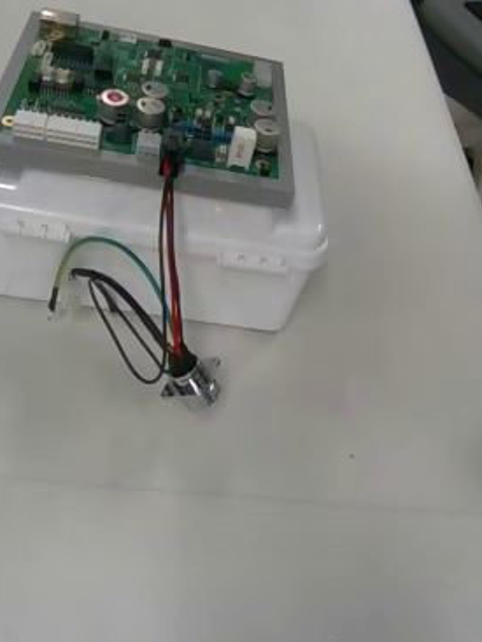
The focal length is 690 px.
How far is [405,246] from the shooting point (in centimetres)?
66.9

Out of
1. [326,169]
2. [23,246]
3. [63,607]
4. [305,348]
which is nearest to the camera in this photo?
[63,607]

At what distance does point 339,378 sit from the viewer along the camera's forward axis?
54.7cm

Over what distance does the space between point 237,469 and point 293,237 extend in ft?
0.533

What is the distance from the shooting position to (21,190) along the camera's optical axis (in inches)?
17.26

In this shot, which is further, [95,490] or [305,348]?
[305,348]

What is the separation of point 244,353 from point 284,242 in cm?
11.4

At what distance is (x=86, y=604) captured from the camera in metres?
0.407

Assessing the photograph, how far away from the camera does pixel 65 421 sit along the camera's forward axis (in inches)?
18.75

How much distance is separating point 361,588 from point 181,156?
0.295 meters

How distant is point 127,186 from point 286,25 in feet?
1.957

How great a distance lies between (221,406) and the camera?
51.0 centimetres

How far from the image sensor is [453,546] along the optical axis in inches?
18.67

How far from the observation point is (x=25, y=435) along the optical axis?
463mm

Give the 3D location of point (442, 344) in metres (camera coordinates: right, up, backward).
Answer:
(0.176, -0.020, -0.594)

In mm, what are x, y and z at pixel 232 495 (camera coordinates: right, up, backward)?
(-5, -114, -466)

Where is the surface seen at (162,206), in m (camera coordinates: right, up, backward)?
(-0.046, 0.069, -0.410)

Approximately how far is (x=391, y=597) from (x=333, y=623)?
4.3 cm

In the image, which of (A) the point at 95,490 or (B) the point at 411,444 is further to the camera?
(B) the point at 411,444

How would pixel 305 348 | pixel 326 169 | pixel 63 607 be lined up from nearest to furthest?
1. pixel 63 607
2. pixel 305 348
3. pixel 326 169

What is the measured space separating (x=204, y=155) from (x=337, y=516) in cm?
25.7

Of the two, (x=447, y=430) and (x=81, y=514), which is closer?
(x=81, y=514)

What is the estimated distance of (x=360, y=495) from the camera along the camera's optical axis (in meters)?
0.485
